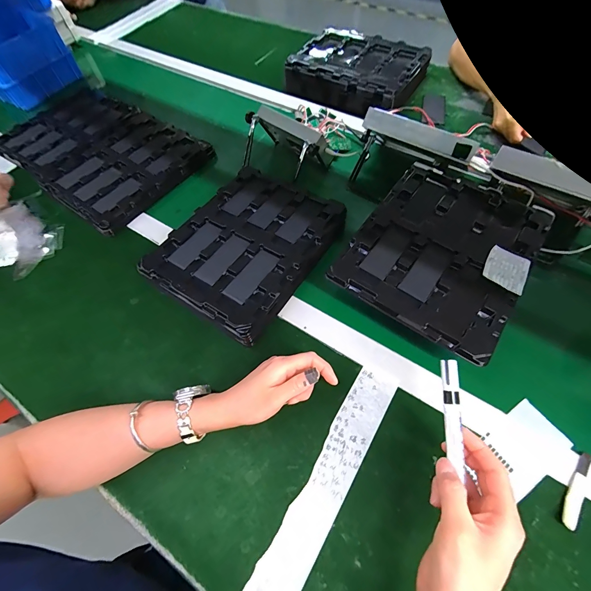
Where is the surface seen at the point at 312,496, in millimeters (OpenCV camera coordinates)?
(20, 229, 351)

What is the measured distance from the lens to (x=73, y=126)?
0.706 metres

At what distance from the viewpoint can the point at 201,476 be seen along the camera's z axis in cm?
36.4

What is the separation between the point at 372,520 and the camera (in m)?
0.338

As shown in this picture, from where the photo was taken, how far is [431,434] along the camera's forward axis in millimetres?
367

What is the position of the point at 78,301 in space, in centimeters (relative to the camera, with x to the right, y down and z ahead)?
(-34.3, 1.0, 48.6)

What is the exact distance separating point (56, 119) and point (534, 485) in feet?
3.653

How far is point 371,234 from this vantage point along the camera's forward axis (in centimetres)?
44.2

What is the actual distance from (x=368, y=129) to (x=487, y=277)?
0.342m

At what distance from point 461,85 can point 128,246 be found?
31.97 inches

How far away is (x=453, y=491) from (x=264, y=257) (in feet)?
1.162

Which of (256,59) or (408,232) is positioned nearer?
(408,232)

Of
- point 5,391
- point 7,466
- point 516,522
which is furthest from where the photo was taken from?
point 5,391

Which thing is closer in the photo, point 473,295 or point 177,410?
point 177,410

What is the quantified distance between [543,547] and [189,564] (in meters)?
0.369

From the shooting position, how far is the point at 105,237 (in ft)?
1.798

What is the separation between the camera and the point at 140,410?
1.166ft

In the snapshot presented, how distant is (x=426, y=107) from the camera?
69.4 centimetres

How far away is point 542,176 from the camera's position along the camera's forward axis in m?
0.455

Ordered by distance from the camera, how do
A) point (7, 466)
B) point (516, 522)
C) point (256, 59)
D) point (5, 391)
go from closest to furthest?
1. point (516, 522)
2. point (7, 466)
3. point (5, 391)
4. point (256, 59)

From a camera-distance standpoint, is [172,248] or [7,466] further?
[172,248]

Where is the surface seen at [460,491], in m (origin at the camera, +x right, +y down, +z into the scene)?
(0.138, 0.164, 0.258)

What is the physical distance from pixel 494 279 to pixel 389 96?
46.9 centimetres
